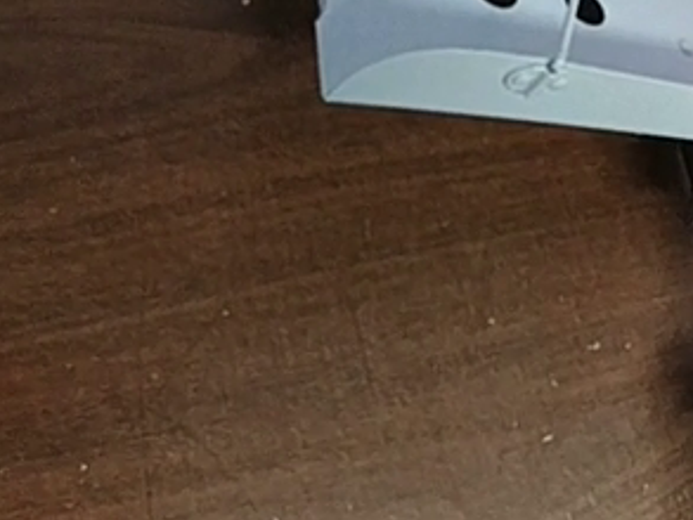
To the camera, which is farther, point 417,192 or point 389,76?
point 417,192

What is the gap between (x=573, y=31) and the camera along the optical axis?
0.293 meters

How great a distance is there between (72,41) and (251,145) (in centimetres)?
8.0

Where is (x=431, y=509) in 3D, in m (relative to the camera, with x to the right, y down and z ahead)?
(0.031, 0.098, 0.300)

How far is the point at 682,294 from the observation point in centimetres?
36.6

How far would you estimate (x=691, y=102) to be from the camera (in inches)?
10.09

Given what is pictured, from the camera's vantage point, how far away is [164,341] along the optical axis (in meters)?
0.276

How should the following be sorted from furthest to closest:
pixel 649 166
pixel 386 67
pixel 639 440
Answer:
pixel 649 166 > pixel 639 440 > pixel 386 67

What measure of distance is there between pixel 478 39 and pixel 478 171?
0.075m

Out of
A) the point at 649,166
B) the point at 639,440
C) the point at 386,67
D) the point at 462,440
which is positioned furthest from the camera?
the point at 649,166

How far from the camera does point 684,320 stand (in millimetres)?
363

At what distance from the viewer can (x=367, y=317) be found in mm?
305

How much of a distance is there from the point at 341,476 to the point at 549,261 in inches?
5.16

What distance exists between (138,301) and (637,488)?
0.231 metres

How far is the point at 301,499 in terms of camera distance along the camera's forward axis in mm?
283

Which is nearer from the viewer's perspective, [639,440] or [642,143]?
[639,440]

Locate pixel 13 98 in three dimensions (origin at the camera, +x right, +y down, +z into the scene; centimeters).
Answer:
(-12.2, -5.6, 27.0)

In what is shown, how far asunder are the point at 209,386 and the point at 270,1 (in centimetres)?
15.3

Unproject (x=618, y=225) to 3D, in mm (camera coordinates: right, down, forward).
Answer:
(127, -16, 357)

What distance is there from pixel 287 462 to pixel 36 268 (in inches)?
4.41

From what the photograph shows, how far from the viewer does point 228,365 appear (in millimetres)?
283

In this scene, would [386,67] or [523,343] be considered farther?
[523,343]

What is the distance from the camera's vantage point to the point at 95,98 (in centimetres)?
28.1
